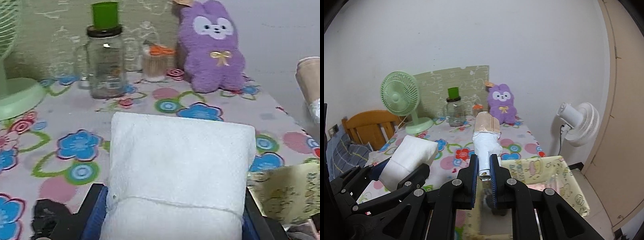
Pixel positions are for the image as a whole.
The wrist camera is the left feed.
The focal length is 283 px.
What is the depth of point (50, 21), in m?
0.588
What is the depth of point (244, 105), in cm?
54.7
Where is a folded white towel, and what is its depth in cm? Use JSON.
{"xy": [179, 192], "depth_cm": 9.7}
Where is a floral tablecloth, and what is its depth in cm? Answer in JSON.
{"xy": [0, 160], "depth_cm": 38.3}
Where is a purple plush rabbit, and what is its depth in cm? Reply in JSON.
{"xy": [213, 48], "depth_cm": 57.1}
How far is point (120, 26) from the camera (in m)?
0.513
